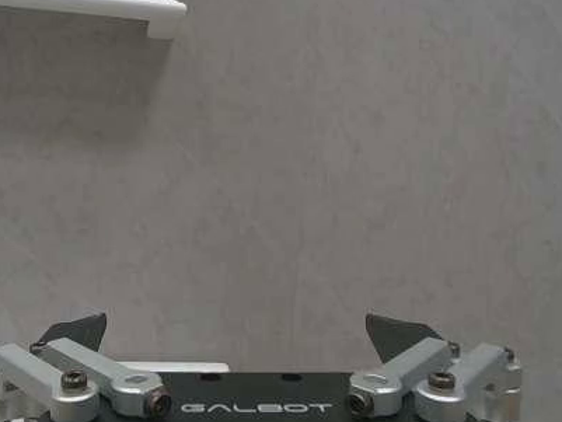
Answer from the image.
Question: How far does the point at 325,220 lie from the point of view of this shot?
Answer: 64.8 cm

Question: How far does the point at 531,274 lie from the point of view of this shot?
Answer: 73.1 cm

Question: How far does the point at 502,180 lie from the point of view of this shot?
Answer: 70.1 cm

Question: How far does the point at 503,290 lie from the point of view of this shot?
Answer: 72.4 cm

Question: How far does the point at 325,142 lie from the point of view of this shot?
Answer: 63.4 cm

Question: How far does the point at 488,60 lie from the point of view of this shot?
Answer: 67.4 cm

